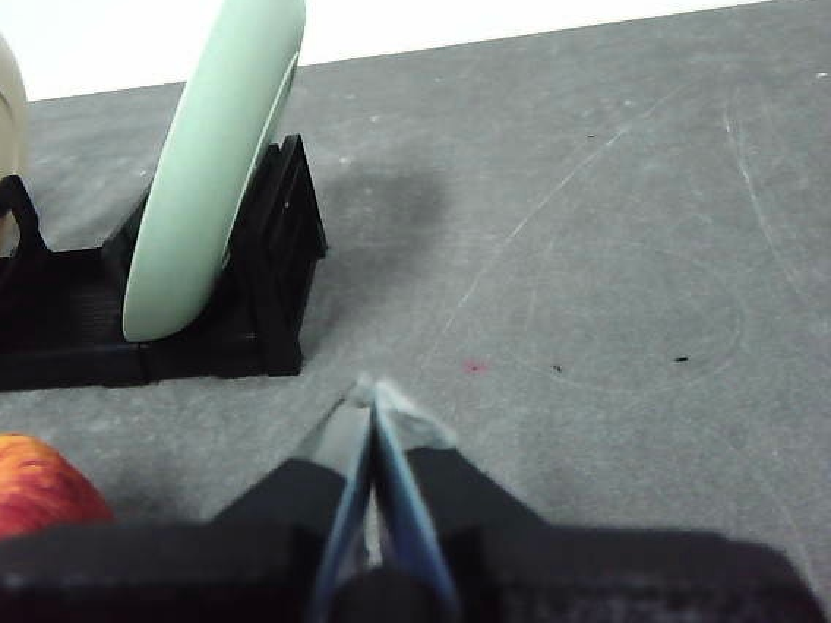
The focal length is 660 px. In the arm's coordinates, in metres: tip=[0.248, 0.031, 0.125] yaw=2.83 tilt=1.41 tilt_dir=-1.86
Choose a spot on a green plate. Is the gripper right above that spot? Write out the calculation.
Green plate: at (218, 163)
Going straight down, the gripper lands: below the picture
Gap right in the picture: about -0.056 m
Gap up in the picture: about 0.123 m
Picture right, in the arm's axes = (cos(yaw), sin(yaw)) = (cos(2.83), sin(2.83)) = (-0.952, 0.307)
Picture up, in the arm's axes = (-sin(yaw), cos(yaw)) = (-0.307, -0.952)
Move = gap right * picture right + gap up * picture up = -0.056 * (-0.952, 0.307) + 0.123 * (-0.307, -0.952) = (0.016, -0.134) m
Target = tip + move = (0.248, 0.031) + (0.016, -0.134) = (0.264, -0.103) m
Distance to move = sqrt(0.016^2 + (-0.134)^2) = 0.135 m
Lined up (within 0.02 m)? 0.135 >= 0.02, so no
